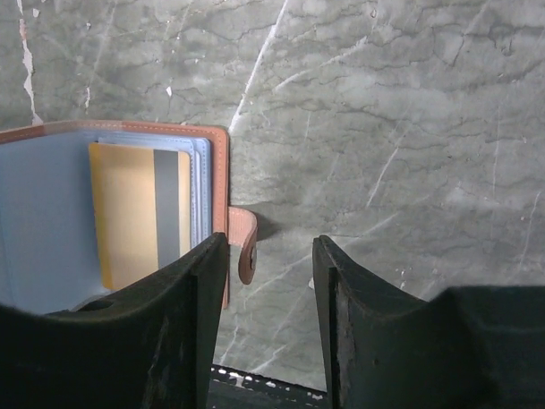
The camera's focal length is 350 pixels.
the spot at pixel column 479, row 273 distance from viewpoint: 16.7 centimeters
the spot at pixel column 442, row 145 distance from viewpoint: 15.4 centimeters
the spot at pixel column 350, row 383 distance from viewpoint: 8.3 centimeters
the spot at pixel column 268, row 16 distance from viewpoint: 15.5 centimeters
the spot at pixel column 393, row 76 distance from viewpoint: 15.0 centimeters
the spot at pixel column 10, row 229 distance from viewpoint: 15.9 centimeters
